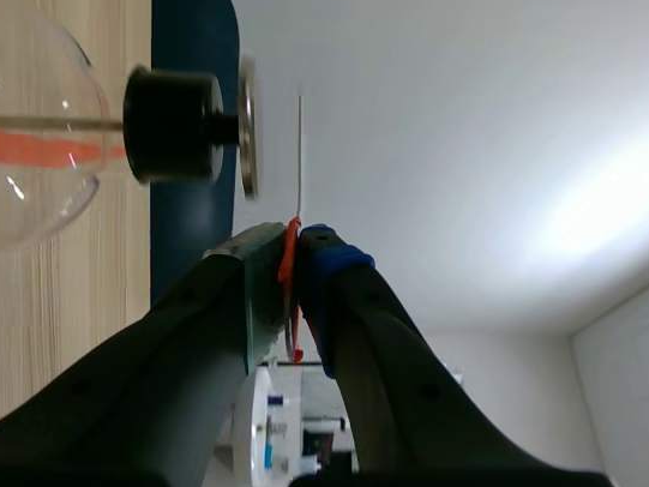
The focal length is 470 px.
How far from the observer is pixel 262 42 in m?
1.008

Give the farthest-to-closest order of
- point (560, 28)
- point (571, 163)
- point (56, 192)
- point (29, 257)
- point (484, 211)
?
point (484, 211)
point (571, 163)
point (560, 28)
point (29, 257)
point (56, 192)

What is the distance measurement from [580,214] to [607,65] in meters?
0.631

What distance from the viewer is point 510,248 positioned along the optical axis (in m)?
1.764

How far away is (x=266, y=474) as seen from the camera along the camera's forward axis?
2.284 m

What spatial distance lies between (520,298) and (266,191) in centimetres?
133.4

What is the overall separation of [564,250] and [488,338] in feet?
3.185

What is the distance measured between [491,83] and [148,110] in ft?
3.646

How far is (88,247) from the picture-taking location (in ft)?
1.234

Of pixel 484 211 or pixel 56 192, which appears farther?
pixel 484 211

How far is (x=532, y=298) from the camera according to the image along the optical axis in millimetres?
2134

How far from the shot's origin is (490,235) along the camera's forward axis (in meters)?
1.680

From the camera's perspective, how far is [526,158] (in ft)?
4.348

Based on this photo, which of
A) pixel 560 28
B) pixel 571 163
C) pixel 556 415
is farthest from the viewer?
pixel 556 415

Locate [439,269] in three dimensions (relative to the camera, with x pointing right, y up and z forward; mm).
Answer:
(471, -105, 1913)

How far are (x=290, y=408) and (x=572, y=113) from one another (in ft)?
6.482

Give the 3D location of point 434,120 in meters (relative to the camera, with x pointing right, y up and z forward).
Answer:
(0.288, 0.321, 1.205)

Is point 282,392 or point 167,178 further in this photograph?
point 282,392

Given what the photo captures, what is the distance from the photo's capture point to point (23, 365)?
0.965ft

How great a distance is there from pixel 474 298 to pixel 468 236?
0.556 metres

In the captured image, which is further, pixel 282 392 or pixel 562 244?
pixel 282 392

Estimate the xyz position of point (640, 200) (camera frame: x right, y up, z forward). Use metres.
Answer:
(1.026, 0.138, 1.478)

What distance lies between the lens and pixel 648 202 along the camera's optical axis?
4.868ft
